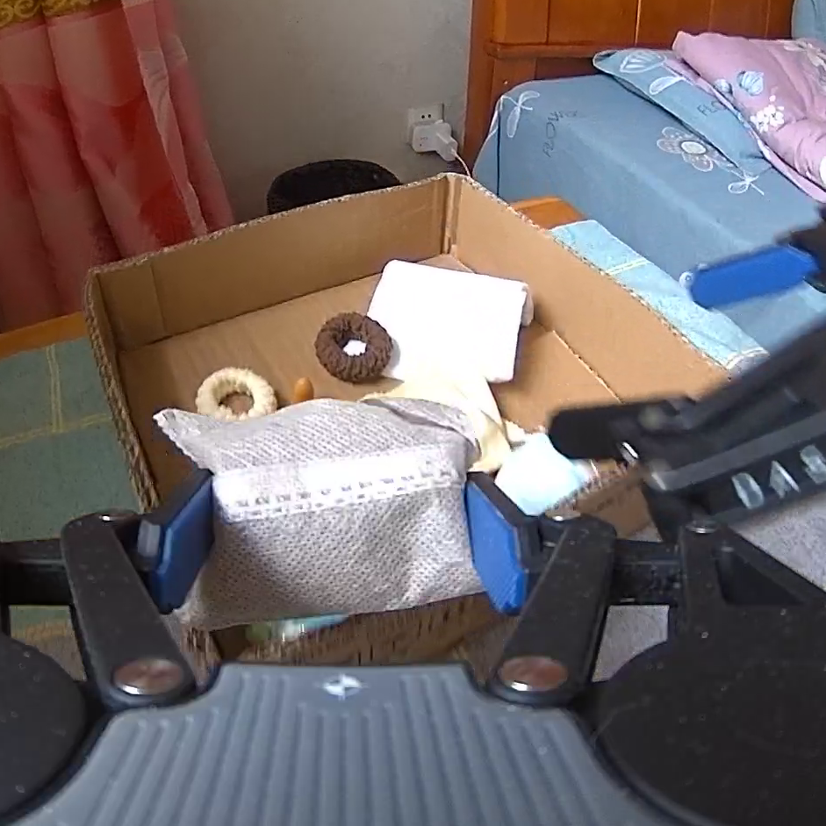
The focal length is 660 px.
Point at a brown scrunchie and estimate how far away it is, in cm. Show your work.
Location: (350, 367)
Edge pixels: (321, 330), (385, 366)
Apparent size = √((385 - 321)² + (366 - 330)²) = 73 px
True size ≈ 4.3 cm
Distance = focal length · true size / apparent size = 660 · 4.3 / 73 = 38.9 cm
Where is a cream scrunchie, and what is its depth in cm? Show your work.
Location: (224, 383)
Edge pixels: (197, 393), (275, 393)
Apparent size = 275 - 197 = 78 px
True size ≈ 4.1 cm
Distance = focal length · true size / apparent size = 660 · 4.1 / 78 = 34.7 cm
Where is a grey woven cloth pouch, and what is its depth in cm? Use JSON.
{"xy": [341, 513], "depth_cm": 13.7}
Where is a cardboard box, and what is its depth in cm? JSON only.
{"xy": [248, 296], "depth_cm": 41.2}
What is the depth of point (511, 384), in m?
0.352
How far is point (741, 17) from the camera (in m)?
1.288
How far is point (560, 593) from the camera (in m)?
0.078
